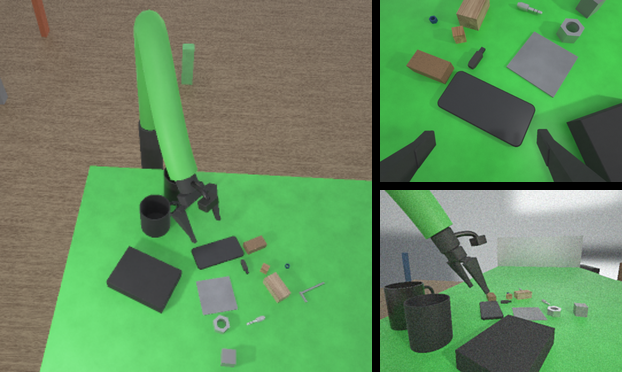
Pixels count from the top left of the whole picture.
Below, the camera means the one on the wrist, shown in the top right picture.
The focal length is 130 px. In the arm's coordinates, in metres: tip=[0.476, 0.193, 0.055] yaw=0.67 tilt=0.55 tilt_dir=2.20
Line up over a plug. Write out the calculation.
Plug: pixel (476, 58)
Where the gripper would land: (490, 136)
Gap right in the image: about -0.024 m
Gap up in the image: about 0.125 m
Image right, in the arm's axes = (cos(yaw), sin(yaw)) = (cos(0.67), sin(0.67)) = (0.784, 0.621)
Image up, in the arm's axes = (-sin(yaw), cos(yaw)) = (-0.621, 0.784)
Move = gap right * image right + gap up * image up = -0.024 * (0.784, 0.621) + 0.125 * (-0.621, 0.784) = (-0.096, 0.083) m
New position = tip + move = (0.476, 0.193) + (-0.096, 0.083) = (0.380, 0.276) m
Length of the move = sqrt((-0.096)^2 + 0.083^2) = 0.127 m
Lined up before moving (within 0.02 m)? 0.127 >= 0.02, so no
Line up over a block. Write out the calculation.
Block: pixel (459, 34)
Where the gripper would land: (490, 136)
Gap right in the image: about -0.055 m
Gap up in the image: about 0.167 m
Image right, in the arm's axes = (cos(yaw), sin(yaw)) = (cos(0.67), sin(0.67)) = (0.784, 0.621)
Image up, in the arm's axes = (-sin(yaw), cos(yaw)) = (-0.621, 0.784)
Move = gap right * image right + gap up * image up = -0.055 * (0.784, 0.621) + 0.167 * (-0.621, 0.784) = (-0.147, 0.097) m
New position = tip + move = (0.476, 0.193) + (-0.147, 0.097) = (0.329, 0.290) m
Length of the move = sqrt((-0.147)^2 + 0.097^2) = 0.176 m
Lined up before moving (within 0.02 m)? 0.176 >= 0.02, so no
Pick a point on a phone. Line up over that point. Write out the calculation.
Phone: pixel (487, 108)
Where the gripper would land: (490, 136)
Gap right in the image: about -0.003 m
Gap up in the image: about 0.041 m
Image right, in the arm's axes = (cos(yaw), sin(yaw)) = (cos(0.67), sin(0.67)) = (0.784, 0.621)
Image up, in the arm's axes = (-sin(yaw), cos(yaw)) = (-0.621, 0.784)
Move = gap right * image right + gap up * image up = -0.003 * (0.784, 0.621) + 0.041 * (-0.621, 0.784) = (-0.028, 0.030) m
New position = tip + move = (0.476, 0.193) + (-0.028, 0.030) = (0.448, 0.223) m
Length of the move = sqrt((-0.028)^2 + 0.030^2) = 0.041 m
Lined up before moving (within 0.02 m)? 0.041 >= 0.02, so no
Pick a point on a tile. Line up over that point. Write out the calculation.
Tile: pixel (543, 63)
Where the gripper would land: (490, 136)
Gap right in the image: about 0.092 m
Gap up in the image: about 0.121 m
Image right, in the arm's axes = (cos(yaw), sin(yaw)) = (cos(0.67), sin(0.67)) = (0.784, 0.621)
Image up, in the arm's axes = (-sin(yaw), cos(yaw)) = (-0.621, 0.784)
Move = gap right * image right + gap up * image up = 0.092 * (0.784, 0.621) + 0.121 * (-0.621, 0.784) = (-0.003, 0.152) m
New position = tip + move = (0.476, 0.193) + (-0.003, 0.152) = (0.473, 0.345) m
Length of the move = sqrt((-0.003)^2 + 0.152^2) = 0.152 m
Lined up before moving (within 0.02 m)? 0.152 >= 0.02, so no
